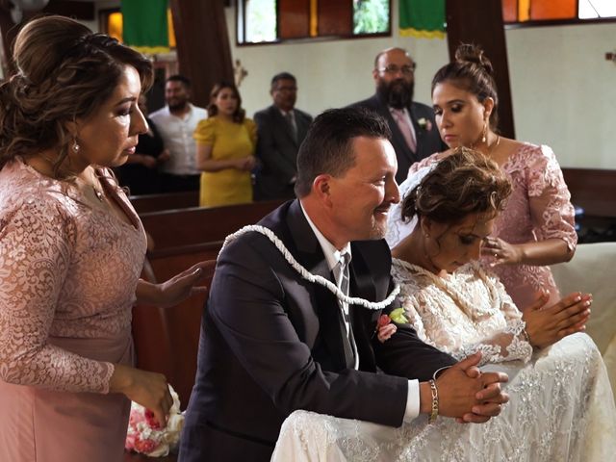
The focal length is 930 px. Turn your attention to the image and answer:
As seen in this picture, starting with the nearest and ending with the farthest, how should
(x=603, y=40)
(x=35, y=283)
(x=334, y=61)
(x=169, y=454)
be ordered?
(x=35, y=283)
(x=169, y=454)
(x=603, y=40)
(x=334, y=61)

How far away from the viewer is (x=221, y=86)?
631cm

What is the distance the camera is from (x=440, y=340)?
2.37m

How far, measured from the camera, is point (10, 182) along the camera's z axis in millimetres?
1826

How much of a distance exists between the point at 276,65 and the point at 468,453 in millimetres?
10707

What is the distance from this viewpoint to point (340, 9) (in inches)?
454

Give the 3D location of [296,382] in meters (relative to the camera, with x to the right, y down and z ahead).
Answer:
(-0.02, 0.30, 1.82)

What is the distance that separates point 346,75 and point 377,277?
9.82m

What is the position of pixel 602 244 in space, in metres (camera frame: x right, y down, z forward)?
(1.15, 0.05, 3.66)

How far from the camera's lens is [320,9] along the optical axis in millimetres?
11727

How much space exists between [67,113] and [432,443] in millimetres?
1000

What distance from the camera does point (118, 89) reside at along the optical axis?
6.11 ft

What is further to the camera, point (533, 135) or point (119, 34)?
point (119, 34)

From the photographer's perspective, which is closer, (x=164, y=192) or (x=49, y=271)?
(x=49, y=271)

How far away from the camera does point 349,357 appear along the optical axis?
205cm

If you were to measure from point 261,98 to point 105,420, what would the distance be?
35.8ft

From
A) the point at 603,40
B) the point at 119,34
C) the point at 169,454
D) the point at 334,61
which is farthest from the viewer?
the point at 119,34

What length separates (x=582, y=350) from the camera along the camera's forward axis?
2.39 meters

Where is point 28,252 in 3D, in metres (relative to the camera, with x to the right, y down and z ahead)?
(-0.52, 0.04, 1.72)

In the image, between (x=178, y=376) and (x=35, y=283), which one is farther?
(x=178, y=376)

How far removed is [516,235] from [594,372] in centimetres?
82

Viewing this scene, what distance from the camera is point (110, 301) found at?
191 cm

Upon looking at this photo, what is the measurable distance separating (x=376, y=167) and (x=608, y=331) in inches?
72.3
